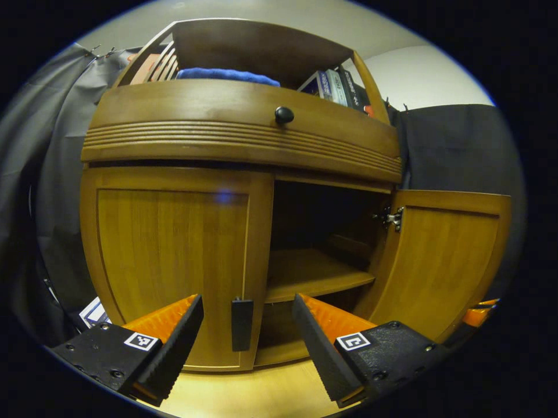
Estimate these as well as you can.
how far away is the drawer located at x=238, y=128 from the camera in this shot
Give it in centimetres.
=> 20.7
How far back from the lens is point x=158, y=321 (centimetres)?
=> 7.9
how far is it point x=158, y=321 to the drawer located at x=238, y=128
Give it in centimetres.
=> 23.7
